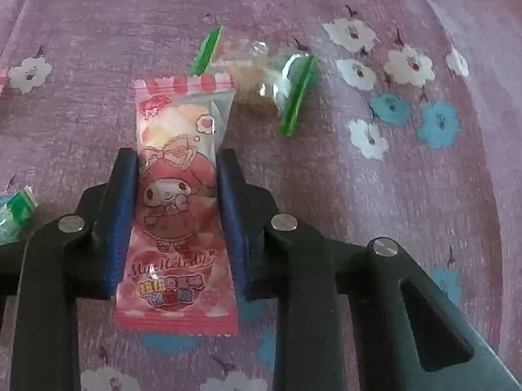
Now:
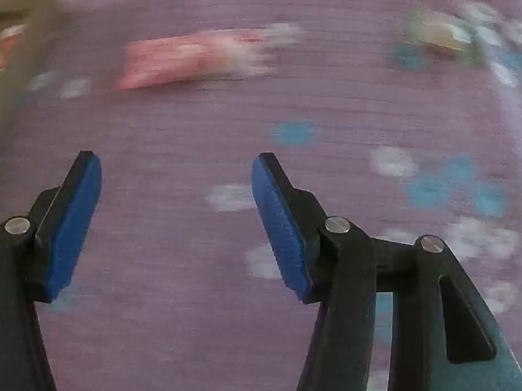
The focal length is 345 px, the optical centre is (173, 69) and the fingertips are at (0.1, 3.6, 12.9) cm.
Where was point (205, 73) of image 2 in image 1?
out of view
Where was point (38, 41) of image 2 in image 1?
out of view
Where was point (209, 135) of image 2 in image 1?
out of view
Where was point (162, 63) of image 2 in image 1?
out of view
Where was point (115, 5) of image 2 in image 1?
out of view
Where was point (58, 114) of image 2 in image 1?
out of view
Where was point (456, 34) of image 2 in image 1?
[268, 81]
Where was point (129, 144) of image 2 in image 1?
out of view
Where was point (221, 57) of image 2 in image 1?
out of view
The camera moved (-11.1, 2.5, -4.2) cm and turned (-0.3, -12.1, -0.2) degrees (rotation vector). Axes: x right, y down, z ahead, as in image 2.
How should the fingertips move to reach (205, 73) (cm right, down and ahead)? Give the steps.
In image 1: out of view, so can't triangulate
Depth ≈ 21.2 cm
Right of the camera = (x - centre x) × depth / focal length = (205 - 173) × 21.2 / 345 = 2.0 cm
Down from the camera = (y - centre y) × depth / focal length = (73 - 69) × 21.2 / 345 = 0.2 cm
From the fingertips = (right, down, depth) - fingertips = (2.0, 0.2, 21.2) - (0.1, 3.6, 12.9) = (1.9, -3.4, 8.3) cm
Between the fingers? no
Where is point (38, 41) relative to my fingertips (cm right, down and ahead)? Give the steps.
In image 1: out of view, so can't triangulate
Depth ≈ 28.0 cm
Right of the camera ≈ -11.6 cm
Down from the camera ≈ -2.5 cm
From the fingertips = (right, down, depth) - fingertips = (-11.6, -2.5, 28.0) - (0.1, 3.6, 12.9) = (-11.7, -6.1, 15.1) cm
Between the fingers? no
